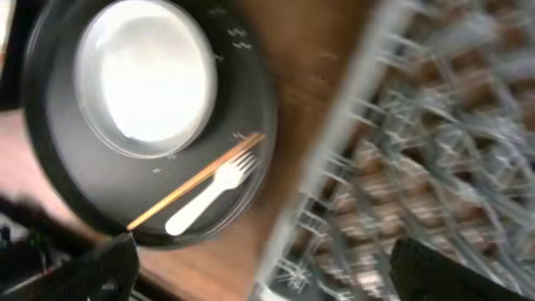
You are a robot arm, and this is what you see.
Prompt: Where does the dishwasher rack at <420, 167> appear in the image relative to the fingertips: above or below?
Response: The dishwasher rack at <420, 167> appears above the fingertips in the image.

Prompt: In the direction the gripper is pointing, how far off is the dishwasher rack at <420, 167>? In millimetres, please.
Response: 174 mm in the pointing direction.

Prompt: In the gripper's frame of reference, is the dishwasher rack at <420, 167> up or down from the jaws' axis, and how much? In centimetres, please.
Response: The TCP, moving up or down in gripper coordinates to center on the dishwasher rack at <420, 167>, needs to go 6.0 cm down.

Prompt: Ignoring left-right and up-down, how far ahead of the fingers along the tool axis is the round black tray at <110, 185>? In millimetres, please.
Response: I'd say 258 mm.

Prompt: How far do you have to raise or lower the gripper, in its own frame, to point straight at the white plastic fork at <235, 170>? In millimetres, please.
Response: Shift 89 mm down.

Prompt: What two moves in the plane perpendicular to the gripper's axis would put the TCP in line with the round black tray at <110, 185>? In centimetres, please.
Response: You'd move 22.3 cm to the left and 13.5 cm down.

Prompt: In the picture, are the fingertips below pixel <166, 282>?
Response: No.

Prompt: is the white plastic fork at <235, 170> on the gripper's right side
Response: no

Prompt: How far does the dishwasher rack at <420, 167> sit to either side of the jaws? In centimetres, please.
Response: Probably 15.9 cm to the right.

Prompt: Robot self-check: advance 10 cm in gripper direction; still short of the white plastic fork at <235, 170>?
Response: yes

